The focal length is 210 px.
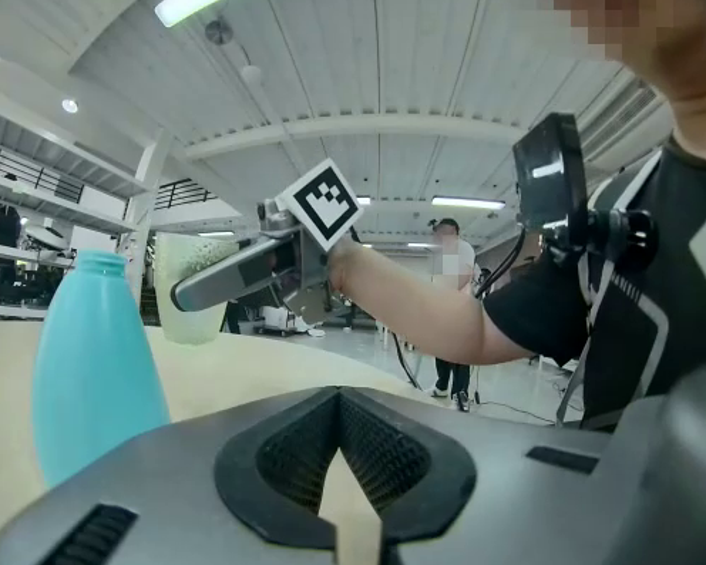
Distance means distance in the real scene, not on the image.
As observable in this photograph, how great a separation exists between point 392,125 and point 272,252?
2561mm

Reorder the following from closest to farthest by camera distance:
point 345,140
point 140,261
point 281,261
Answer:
1. point 281,261
2. point 140,261
3. point 345,140

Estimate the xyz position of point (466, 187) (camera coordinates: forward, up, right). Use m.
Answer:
(3.339, 1.625, 1.958)

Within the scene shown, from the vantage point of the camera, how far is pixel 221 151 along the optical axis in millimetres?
2275

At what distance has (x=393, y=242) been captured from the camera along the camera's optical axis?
512.0cm

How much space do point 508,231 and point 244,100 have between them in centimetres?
575.6

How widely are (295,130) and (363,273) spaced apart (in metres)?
2.648

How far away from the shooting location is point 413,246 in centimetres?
508.7

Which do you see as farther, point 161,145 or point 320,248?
point 161,145

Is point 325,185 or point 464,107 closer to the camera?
point 325,185

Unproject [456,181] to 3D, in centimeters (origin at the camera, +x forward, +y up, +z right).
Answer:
(322.3, 165.5, 171.9)

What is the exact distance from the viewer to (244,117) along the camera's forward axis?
6.459 ft

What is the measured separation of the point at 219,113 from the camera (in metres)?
1.828

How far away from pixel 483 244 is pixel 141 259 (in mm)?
6847

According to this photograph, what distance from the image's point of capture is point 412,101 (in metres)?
1.839

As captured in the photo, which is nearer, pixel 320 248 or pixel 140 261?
pixel 320 248

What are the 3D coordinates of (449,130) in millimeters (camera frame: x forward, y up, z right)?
(2005, 1669, 1087)

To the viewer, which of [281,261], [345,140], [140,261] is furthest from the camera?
[345,140]

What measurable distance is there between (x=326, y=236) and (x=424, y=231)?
5.424 m

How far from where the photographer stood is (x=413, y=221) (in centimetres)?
482.5

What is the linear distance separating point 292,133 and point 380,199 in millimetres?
2308

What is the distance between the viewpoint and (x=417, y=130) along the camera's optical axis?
6.784ft

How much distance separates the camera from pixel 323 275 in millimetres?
201
